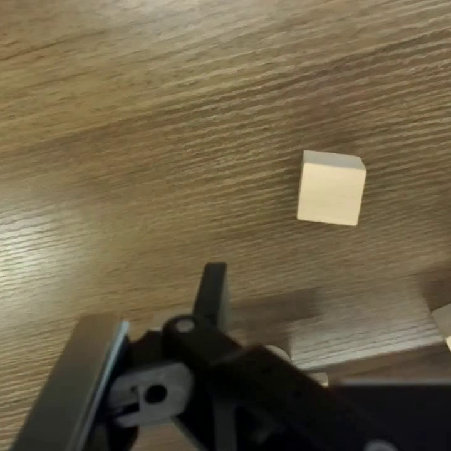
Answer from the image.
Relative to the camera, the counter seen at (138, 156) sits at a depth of 10.1 inches.
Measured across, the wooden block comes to 1.2 inches.
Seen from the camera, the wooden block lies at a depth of 8.8 inches.
